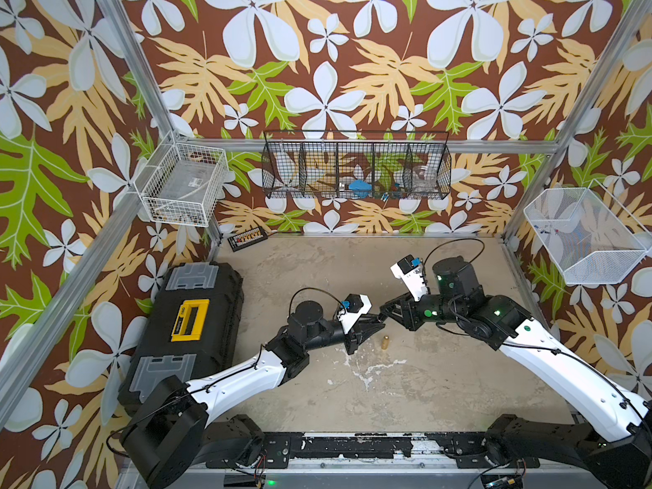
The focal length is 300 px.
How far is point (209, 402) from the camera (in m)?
0.451
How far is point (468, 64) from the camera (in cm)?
78.7
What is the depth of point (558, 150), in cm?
95.4
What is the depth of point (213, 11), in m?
0.704
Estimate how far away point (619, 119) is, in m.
0.752
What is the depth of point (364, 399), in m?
0.839
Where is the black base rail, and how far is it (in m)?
(463, 450), 0.757 m
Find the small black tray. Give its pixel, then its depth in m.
(244, 238), 1.192 m
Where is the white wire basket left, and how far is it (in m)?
(183, 186), 0.869 m
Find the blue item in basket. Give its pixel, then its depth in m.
(361, 188), 0.956 m
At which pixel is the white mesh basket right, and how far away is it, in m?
(593, 239), 0.825 m
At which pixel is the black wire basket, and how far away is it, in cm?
(317, 165), 102.7 cm
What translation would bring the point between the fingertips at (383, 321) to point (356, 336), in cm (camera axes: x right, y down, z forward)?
-6.7, 2.0, -6.6
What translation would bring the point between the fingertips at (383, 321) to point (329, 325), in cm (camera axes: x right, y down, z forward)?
-12.5, -0.2, -5.2
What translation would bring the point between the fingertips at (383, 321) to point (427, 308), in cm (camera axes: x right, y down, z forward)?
7.4, -5.0, -12.2
